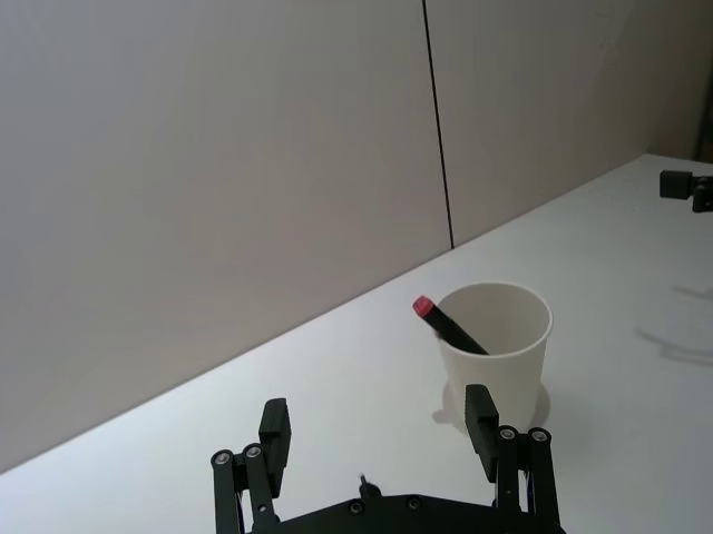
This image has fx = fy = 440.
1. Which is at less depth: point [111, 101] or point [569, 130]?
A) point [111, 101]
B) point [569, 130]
A) point [111, 101]
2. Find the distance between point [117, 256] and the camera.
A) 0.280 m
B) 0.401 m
B) 0.401 m
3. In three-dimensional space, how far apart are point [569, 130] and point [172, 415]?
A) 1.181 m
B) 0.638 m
B) 0.638 m
